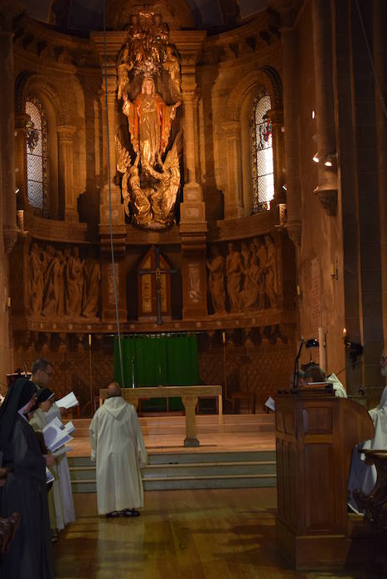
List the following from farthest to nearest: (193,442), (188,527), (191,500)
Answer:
(193,442) → (191,500) → (188,527)

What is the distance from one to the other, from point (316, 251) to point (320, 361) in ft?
7.34

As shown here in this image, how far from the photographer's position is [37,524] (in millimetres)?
6610

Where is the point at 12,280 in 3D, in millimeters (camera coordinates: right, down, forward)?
(-4050, -194, 21447)

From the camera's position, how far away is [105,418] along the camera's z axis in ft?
38.2

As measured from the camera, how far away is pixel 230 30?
77.3ft

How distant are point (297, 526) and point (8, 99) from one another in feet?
50.6

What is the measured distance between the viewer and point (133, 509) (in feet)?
36.3

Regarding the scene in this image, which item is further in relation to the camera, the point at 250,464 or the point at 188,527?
the point at 250,464

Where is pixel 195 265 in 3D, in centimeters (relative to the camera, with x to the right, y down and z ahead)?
(4, -57, 2337)

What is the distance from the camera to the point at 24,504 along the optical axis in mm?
6587

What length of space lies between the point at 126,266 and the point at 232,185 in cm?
329

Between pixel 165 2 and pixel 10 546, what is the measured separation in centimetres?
1997

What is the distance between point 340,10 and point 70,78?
29.6 ft

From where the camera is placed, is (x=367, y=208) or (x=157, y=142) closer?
(x=367, y=208)

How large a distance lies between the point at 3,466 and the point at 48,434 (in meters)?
2.74

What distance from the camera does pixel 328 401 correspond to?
7731 millimetres

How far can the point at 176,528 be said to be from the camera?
32.4ft

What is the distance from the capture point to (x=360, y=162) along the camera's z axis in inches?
646

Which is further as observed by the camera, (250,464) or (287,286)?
(287,286)

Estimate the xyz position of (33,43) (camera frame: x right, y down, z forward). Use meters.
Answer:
(-3.80, -5.86, 22.90)

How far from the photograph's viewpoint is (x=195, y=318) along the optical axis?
23.1 metres

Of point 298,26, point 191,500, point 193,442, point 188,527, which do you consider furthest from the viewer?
point 298,26
